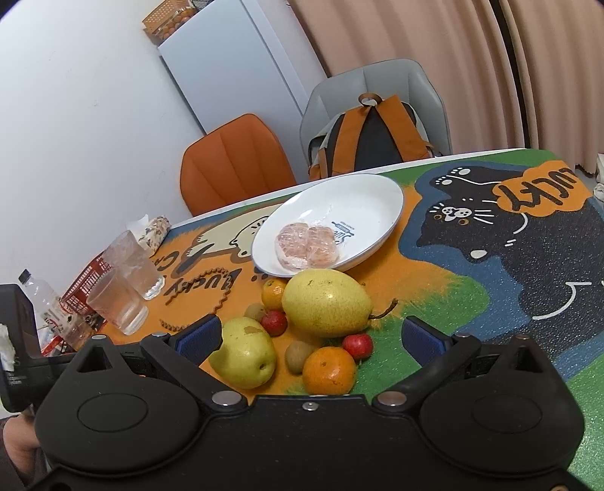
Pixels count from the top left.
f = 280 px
Along the viewing direction, how far away is the small orange near <329, 370>? Answer in a sentence. Answer: The camera is separated from the small orange near <329, 370> by 0.193 m.
What's the straight distance from the small orange near <329, 370> over to pixel <434, 99>? Answer in a sentence. Answer: The 3D distance between the small orange near <329, 370> and pixel <434, 99> comes to 0.719 m.
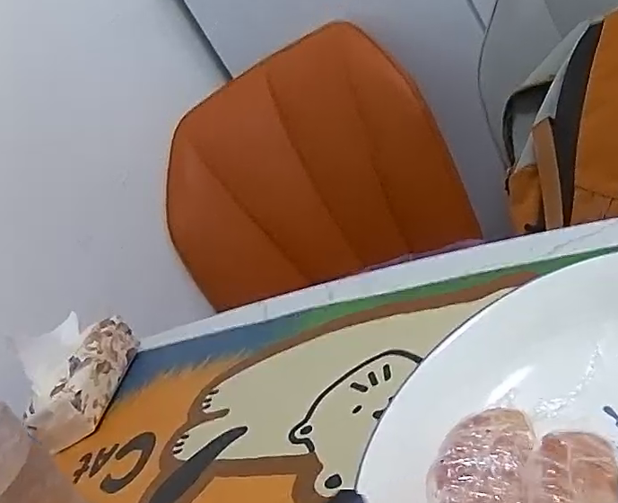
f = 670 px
Along the viewing direction, how far away is pixel <323, 144>? Answer in a sentence. Answer: The camera is separated from pixel <323, 144> by 1.089 m.
What's the straight distance from pixel <447, 431> over to pixel <323, 144>? Answer in a sentence. Answer: The 3D distance between pixel <447, 431> and pixel <323, 144> comes to 0.838 m.
